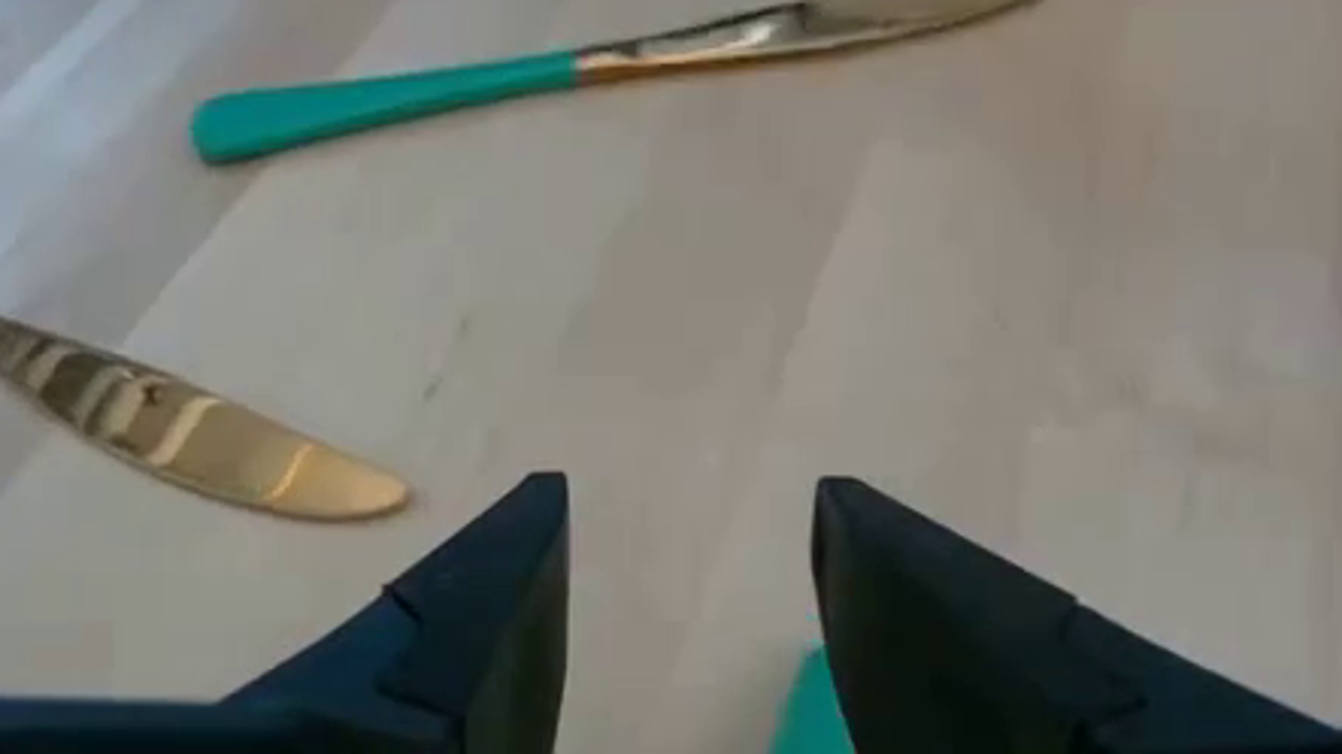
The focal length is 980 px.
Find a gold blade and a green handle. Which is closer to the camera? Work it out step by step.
Gold blade: at (156, 419), depth ~ 20.9 cm
Green handle: at (265, 119), depth ~ 25.1 cm
Compare the depths: 20.9 < 25.1
Answer: gold blade
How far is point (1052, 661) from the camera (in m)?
0.065
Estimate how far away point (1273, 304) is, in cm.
19.1
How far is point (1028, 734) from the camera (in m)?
0.062
